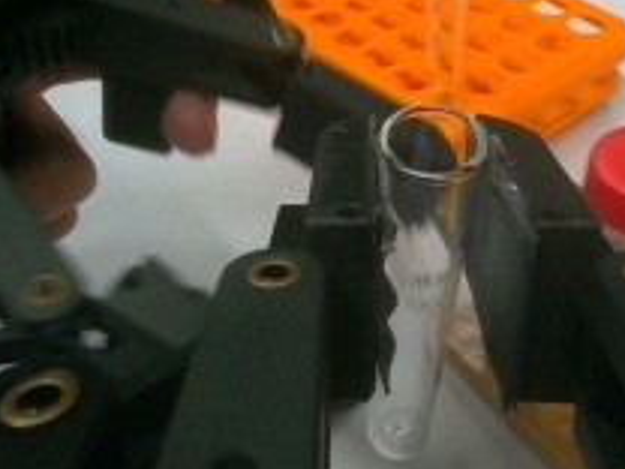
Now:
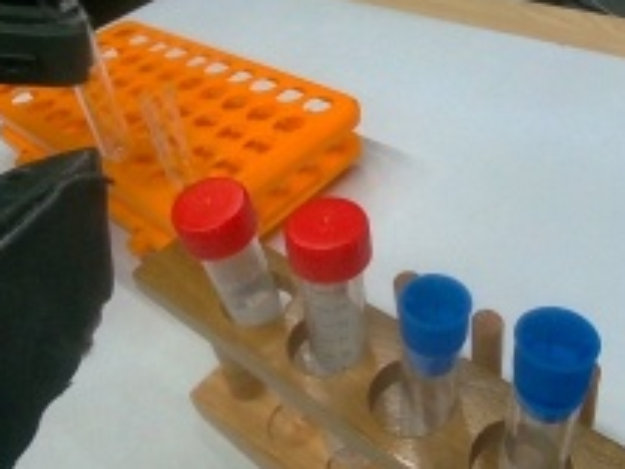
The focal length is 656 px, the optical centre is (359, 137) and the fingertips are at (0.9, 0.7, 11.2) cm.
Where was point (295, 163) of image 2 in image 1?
[561, 92]
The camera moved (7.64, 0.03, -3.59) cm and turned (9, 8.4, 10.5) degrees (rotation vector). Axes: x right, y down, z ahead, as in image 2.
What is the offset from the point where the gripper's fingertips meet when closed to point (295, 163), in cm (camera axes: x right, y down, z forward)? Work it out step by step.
In image 1: (561, 92)
Lens distortion: small
With the camera's turn undone = (561, 92) rotated by (-9, -8.4, -10.5) degrees = (458, 168)
Shift in x = 458 - 295 = 163 px
Pixels from centre = 458 - 359 = 99 px
Depth = (focal length · move right - pixels from centre · move ahead) / shift = (656 · 7.64 - 99 · (-3.59)) / 163 = (5011.84 - (-355.41)) / 163 = 5367.25 / 163 = 32.9 cm
Right of the camera = (x - centre x) · depth / focal length = (295 - 359) · 32.9 / 656 = -3.2 cm
Down from the camera = (y - centre y) · depth / focal length = (163 - 137) · 32.9 / 656 = 1.3 cm
From the fingertips = (right, down, depth) - fingertips = (-3.2, 1.3, 32.9) - (0.9, 0.7, 11.2) = (-4.1, 0.6, 21.7) cm
Between the fingers? no
